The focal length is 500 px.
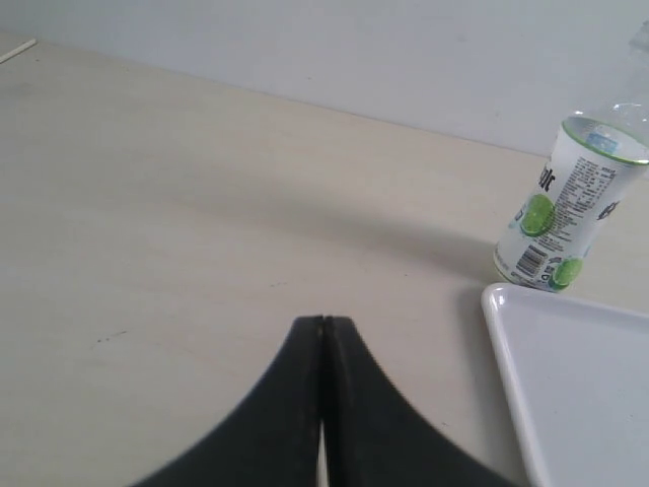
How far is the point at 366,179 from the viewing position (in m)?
0.532

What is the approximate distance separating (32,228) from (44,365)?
0.404 feet

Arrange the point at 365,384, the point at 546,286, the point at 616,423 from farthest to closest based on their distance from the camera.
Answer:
the point at 546,286 > the point at 616,423 > the point at 365,384

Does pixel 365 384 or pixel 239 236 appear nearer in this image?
pixel 365 384

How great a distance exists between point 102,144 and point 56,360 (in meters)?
0.244

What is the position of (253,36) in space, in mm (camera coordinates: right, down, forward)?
(-85, -224, 608)

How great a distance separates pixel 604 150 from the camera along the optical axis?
35.7 centimetres

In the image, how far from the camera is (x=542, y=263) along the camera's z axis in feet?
1.359

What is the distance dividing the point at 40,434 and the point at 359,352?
232mm

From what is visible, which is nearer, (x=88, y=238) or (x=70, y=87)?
(x=88, y=238)

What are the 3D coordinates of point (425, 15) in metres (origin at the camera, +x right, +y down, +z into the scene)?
(0.119, -0.238, 0.583)

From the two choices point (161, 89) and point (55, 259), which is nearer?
point (55, 259)

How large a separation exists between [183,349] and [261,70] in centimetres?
42.3

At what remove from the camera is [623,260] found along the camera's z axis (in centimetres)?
51.6

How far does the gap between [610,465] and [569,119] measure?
0.240 metres

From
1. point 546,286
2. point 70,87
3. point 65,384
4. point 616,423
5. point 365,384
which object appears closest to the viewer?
point 365,384

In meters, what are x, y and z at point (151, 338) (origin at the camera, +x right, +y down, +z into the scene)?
(-0.106, 0.072, 0.310)

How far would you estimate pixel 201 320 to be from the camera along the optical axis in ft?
1.083

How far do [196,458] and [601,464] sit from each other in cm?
33.3

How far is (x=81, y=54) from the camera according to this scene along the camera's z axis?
2.023 feet

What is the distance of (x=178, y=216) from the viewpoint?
0.410 metres

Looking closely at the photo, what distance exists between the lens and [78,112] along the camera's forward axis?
506 millimetres

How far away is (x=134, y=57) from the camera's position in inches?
24.90
